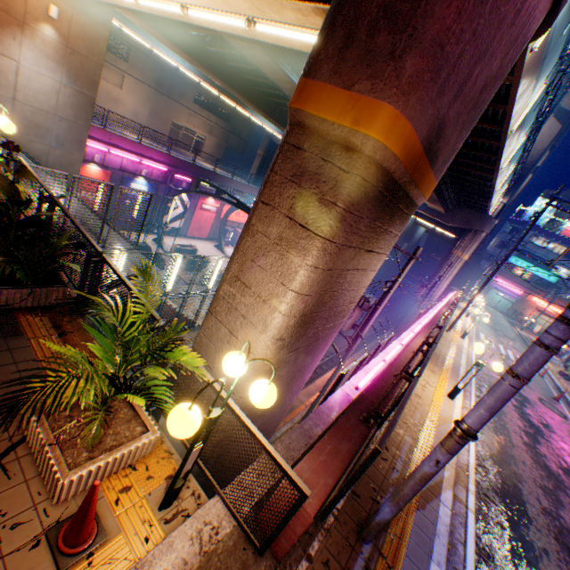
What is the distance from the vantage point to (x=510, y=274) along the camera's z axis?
174ft

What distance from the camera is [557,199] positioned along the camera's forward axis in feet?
50.7

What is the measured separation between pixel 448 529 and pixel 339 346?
21561mm

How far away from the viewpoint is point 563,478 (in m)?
9.08

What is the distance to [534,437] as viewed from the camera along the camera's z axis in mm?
10844

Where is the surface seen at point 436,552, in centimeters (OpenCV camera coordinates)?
(245, 432, 460)

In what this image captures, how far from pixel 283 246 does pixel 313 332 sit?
1.90 meters

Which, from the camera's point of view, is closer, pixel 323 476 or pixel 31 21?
pixel 323 476

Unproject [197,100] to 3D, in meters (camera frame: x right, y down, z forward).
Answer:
(-13.42, -28.27, 43.59)

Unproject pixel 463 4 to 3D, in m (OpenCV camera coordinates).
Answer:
(1.67, -2.62, 2.67)

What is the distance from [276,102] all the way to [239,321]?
29.1 m

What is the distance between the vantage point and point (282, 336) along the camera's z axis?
4.12m

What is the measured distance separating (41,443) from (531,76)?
48.0 feet

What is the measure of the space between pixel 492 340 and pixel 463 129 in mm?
25955

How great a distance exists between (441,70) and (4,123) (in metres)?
9.16

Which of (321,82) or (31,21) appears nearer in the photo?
(321,82)

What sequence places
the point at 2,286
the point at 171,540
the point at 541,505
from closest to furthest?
the point at 171,540, the point at 2,286, the point at 541,505

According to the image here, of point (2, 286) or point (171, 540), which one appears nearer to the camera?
point (171, 540)

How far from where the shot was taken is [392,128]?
3.03m

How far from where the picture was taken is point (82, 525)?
2.59 meters

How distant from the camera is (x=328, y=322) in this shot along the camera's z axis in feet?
17.5

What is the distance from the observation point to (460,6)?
2.66 metres

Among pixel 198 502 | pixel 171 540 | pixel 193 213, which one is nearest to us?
pixel 171 540
